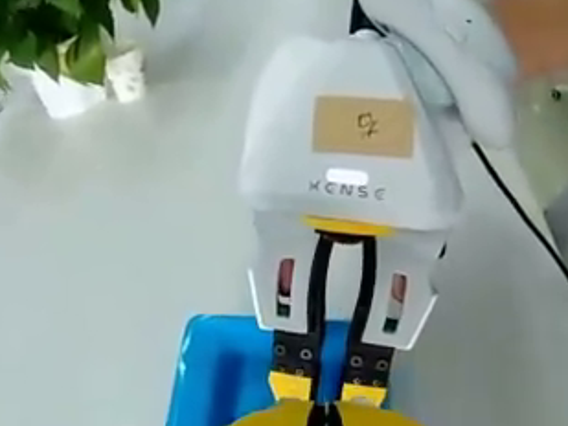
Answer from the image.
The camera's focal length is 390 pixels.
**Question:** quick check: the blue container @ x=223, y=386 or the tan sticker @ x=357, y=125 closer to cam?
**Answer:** the tan sticker

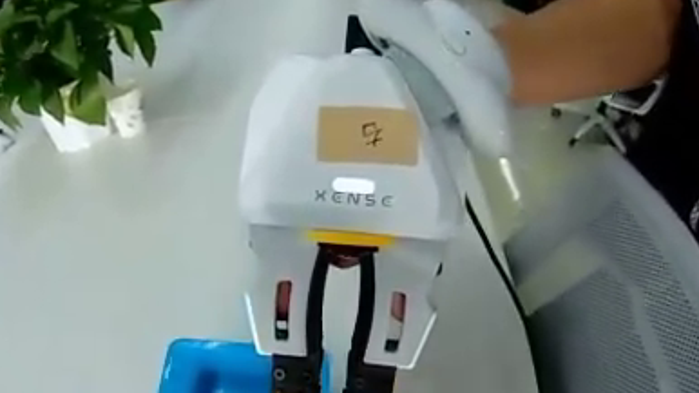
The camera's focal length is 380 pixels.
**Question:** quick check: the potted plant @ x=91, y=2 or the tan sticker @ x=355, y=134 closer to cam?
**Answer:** the tan sticker

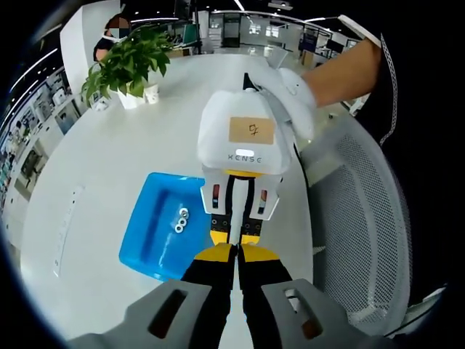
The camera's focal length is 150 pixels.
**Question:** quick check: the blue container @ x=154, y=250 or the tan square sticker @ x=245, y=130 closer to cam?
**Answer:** the tan square sticker

